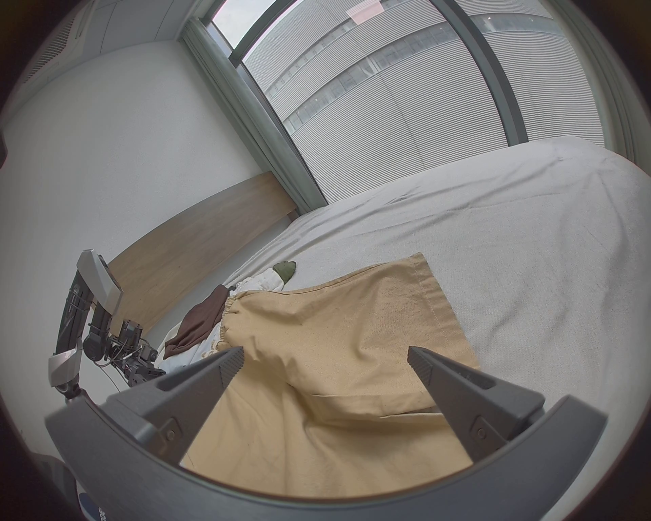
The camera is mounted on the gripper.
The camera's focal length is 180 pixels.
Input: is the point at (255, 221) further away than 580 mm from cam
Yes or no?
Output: yes
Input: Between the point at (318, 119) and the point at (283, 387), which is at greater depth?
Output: the point at (318, 119)
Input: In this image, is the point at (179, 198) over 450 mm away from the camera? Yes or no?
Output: yes
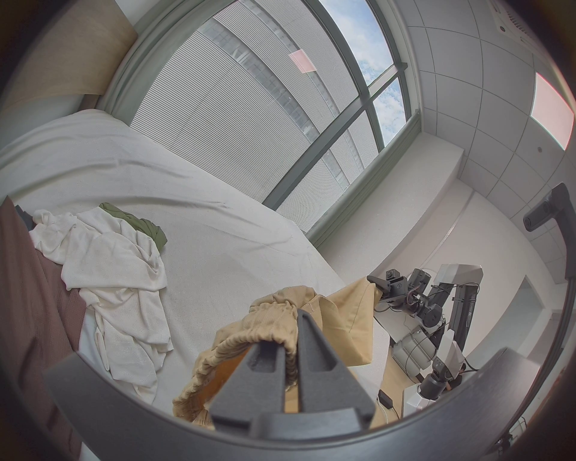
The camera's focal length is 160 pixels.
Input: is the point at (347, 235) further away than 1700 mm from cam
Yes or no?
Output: yes
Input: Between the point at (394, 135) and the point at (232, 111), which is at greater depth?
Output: the point at (394, 135)
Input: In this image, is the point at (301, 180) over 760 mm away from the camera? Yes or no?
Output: yes
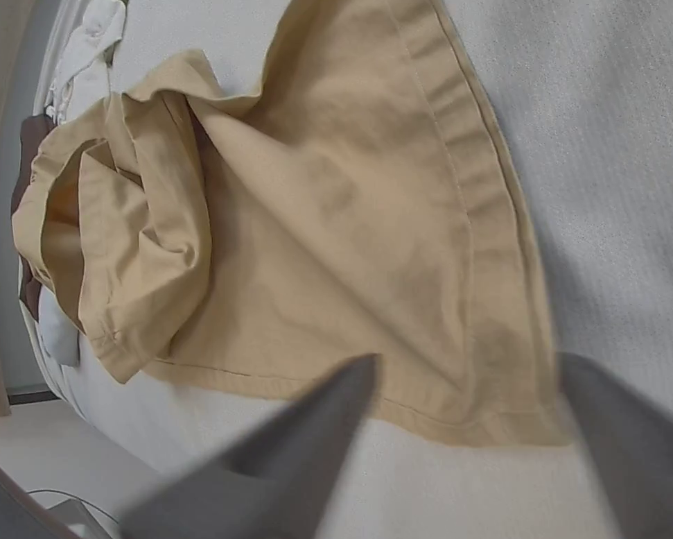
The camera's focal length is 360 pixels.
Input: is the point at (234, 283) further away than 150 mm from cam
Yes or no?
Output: yes
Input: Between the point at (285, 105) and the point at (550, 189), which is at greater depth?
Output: the point at (285, 105)
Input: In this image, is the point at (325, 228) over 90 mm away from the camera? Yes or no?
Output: yes
